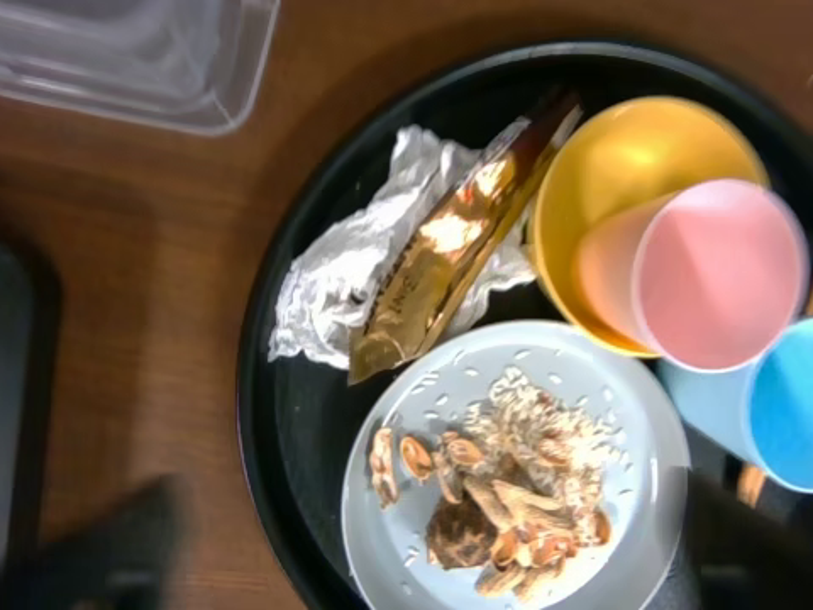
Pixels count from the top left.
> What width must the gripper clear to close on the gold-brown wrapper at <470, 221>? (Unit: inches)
Probably around 1.4 in.
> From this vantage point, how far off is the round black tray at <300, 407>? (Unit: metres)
Depth: 0.279 m.
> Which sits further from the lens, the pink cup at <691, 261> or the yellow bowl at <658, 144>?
It's the yellow bowl.
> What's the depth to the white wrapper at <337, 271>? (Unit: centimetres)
About 25.7 cm from the camera.
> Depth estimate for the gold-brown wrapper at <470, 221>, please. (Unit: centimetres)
About 26.1 cm.
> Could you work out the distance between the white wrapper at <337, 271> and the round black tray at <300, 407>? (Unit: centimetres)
They're about 7.4 cm apart.
